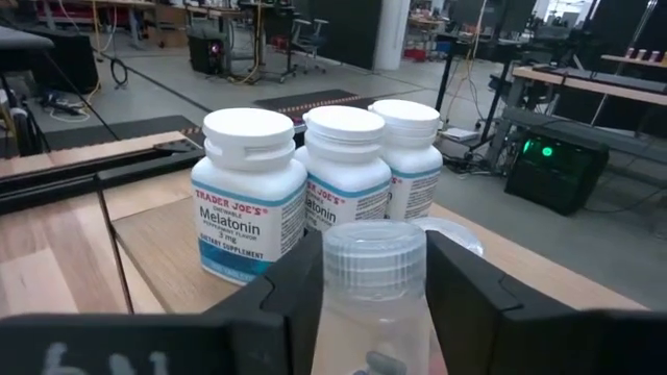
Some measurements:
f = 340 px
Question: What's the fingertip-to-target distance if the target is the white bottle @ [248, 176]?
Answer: 0.063 metres.

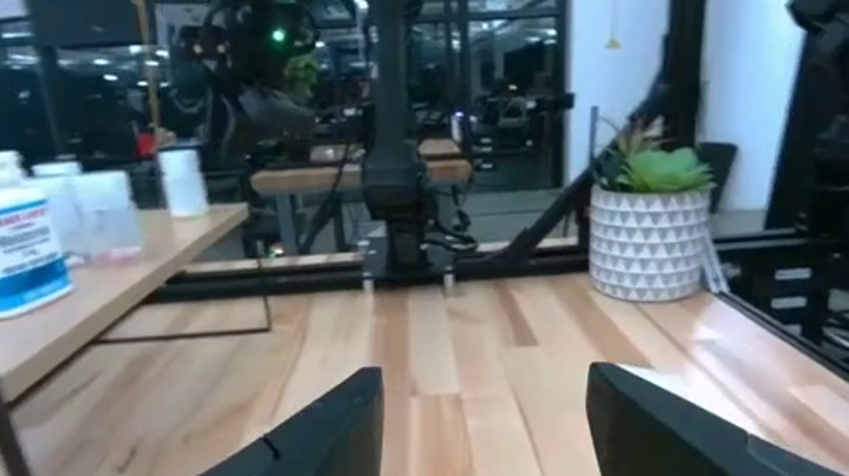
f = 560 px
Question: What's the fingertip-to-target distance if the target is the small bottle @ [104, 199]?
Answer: 0.362 metres.

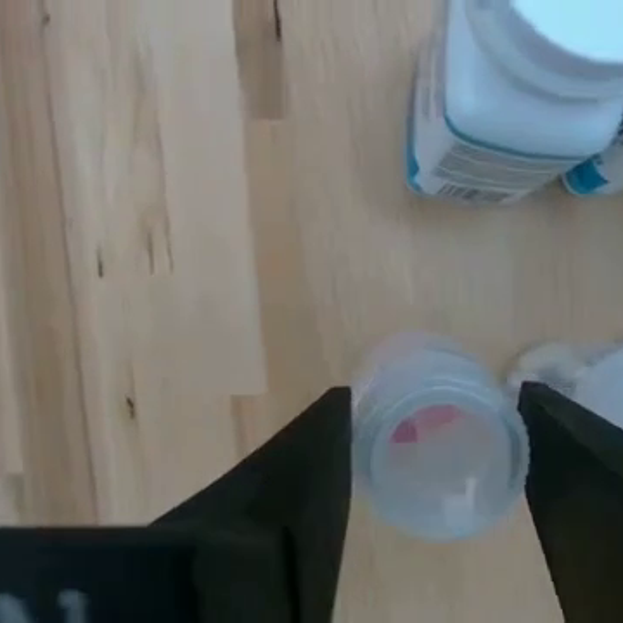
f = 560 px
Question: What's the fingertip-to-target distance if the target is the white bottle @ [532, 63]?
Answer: 0.065 metres.

